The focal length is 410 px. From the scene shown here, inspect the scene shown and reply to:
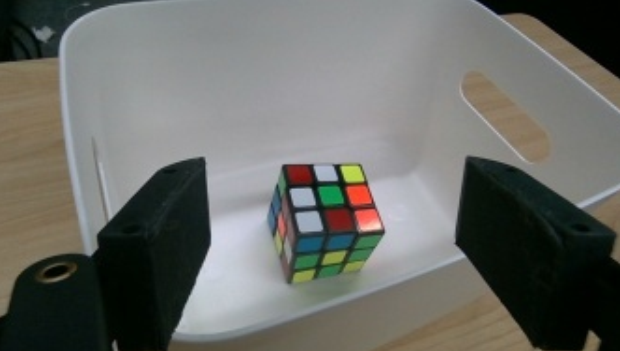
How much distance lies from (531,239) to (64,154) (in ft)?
1.110

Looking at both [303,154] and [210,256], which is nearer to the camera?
[210,256]

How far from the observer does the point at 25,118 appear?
33.1 cm

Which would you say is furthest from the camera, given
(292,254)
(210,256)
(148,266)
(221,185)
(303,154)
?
(303,154)

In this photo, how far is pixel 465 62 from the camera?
29.5 cm

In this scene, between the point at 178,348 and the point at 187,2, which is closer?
the point at 178,348

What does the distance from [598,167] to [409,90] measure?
0.145m

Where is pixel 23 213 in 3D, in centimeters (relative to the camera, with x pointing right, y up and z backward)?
(-20.2, -2.7, -27.7)

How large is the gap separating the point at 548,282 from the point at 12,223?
12.52 inches

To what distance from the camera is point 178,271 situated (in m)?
0.079

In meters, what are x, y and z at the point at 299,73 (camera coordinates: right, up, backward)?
(-0.008, 0.073, -0.287)

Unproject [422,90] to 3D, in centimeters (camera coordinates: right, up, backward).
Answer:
(9.1, 6.9, -33.0)

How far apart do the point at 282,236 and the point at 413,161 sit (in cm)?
15.3

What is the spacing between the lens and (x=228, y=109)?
28.1 cm

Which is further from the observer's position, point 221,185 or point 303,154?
point 303,154

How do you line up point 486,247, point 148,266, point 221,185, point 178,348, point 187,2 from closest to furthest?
point 148,266 < point 486,247 < point 178,348 < point 187,2 < point 221,185

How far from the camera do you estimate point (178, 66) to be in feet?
0.782

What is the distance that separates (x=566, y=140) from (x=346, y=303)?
0.635 feet

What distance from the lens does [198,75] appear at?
250mm

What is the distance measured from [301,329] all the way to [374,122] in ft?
0.817

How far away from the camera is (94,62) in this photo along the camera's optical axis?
0.202 meters

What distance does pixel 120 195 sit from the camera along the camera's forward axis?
0.841 feet

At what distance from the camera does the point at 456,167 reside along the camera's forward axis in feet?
1.066
